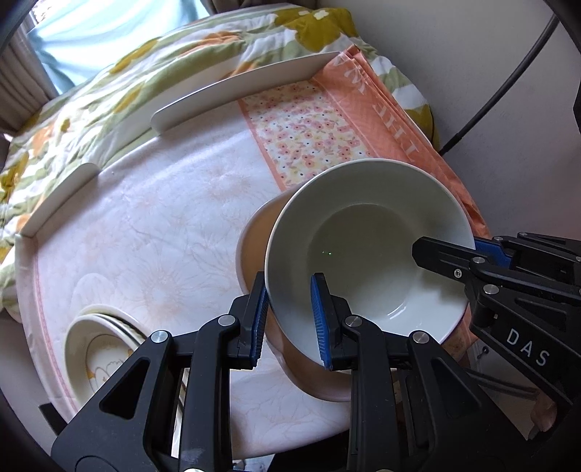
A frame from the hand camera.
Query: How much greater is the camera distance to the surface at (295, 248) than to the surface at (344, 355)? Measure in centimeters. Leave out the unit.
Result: 5.9
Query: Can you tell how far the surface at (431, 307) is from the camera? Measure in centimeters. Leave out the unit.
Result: 11.2
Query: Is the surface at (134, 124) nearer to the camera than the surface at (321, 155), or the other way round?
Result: surface at (321, 155)
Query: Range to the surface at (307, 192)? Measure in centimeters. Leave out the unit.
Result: 11.3
